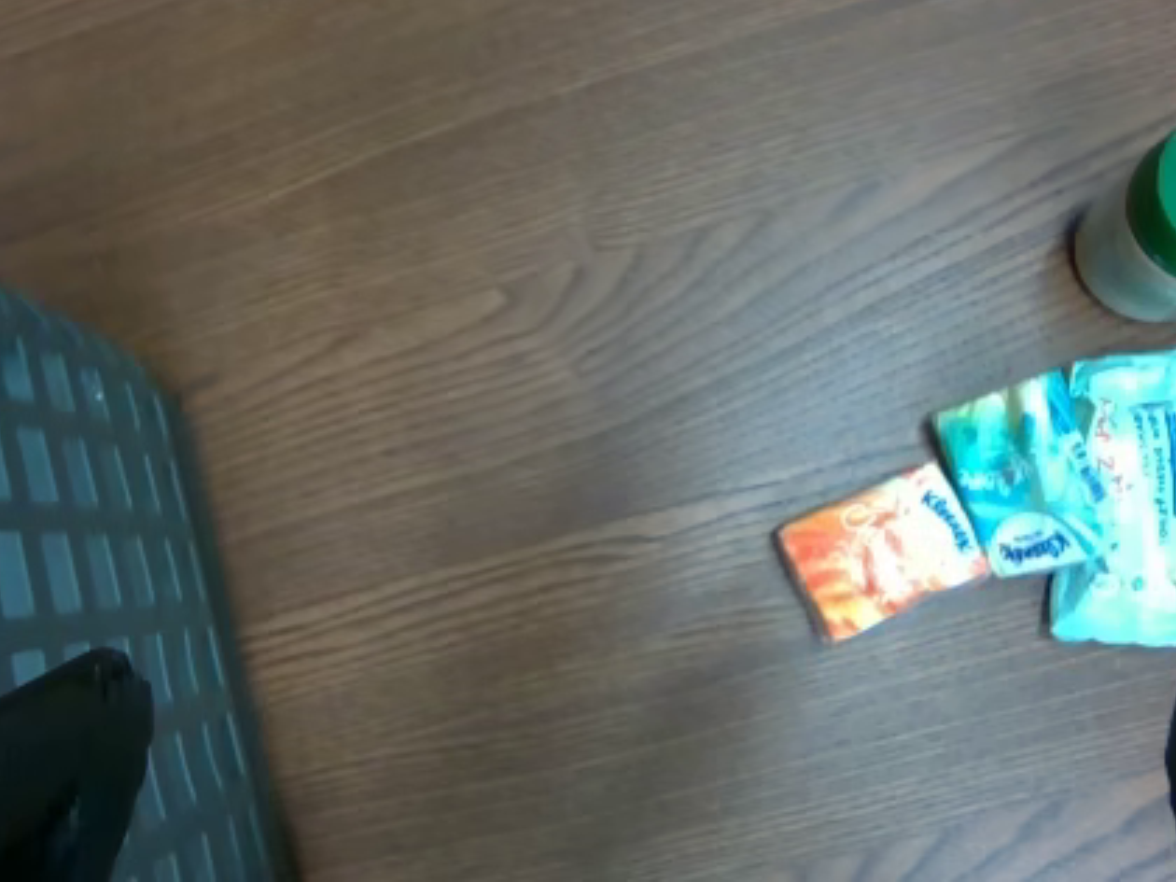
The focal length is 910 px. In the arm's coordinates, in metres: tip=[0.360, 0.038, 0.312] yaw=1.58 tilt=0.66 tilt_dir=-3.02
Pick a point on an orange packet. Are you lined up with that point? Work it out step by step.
Orange packet: pixel (886, 547)
Where the gripper would land if it went straight down: (687, 593)
Offset right in the picture ≈ 0.082 m
Offset up in the picture ≈ 0.020 m
Picture right, in the arm's axes = (cos(yaw), sin(yaw)) = (cos(1.58), sin(1.58)) = (-0.009, 1.000)
Picture up, in the arm's axes = (-sin(yaw), cos(yaw)) = (-1.000, -0.009)
Move = offset right · picture right + offset up · picture up = 0.082 · (-0.009, 1.000) + 0.020 · (-1.000, -0.009) = (-0.021, 0.082) m
Goal = tip + move = (0.360, 0.038) + (-0.021, 0.082) = (0.339, 0.120) m
Distance to move = √((-0.021)² + 0.082²) = 0.085 m
Lined up (within 0.02 m)? 0.085 ≥ 0.02, so no
